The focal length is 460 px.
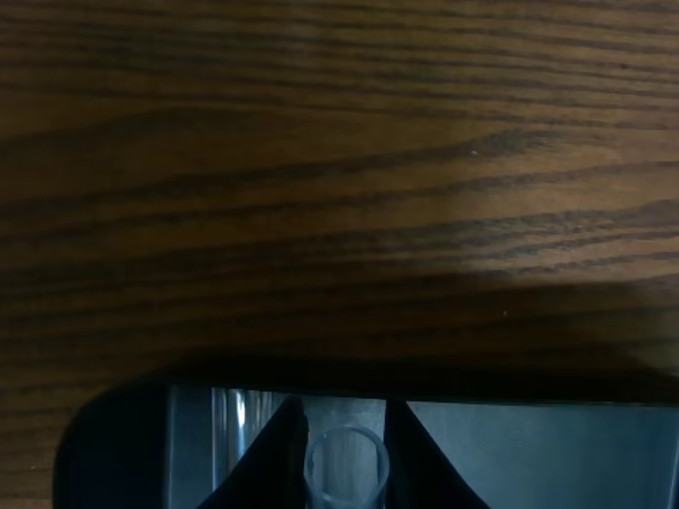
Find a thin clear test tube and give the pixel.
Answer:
[345, 455]

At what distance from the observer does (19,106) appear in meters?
0.132

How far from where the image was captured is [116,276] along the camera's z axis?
0.138 meters

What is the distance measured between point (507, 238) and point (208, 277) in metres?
0.092

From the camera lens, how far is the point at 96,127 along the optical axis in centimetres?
13.4

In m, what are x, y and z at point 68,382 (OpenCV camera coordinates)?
(-0.082, 0.039, 0.139)

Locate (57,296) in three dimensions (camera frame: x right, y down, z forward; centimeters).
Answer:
(-8.5, 1.3, 13.7)

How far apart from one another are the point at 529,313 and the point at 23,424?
0.161m

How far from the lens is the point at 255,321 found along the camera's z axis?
140 mm

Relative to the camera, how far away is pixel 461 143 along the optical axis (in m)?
0.138

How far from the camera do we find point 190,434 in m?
0.136

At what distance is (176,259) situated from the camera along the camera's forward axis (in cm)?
13.8

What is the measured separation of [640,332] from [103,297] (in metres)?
0.169

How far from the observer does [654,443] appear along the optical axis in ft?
0.477

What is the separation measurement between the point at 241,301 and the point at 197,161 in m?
0.044
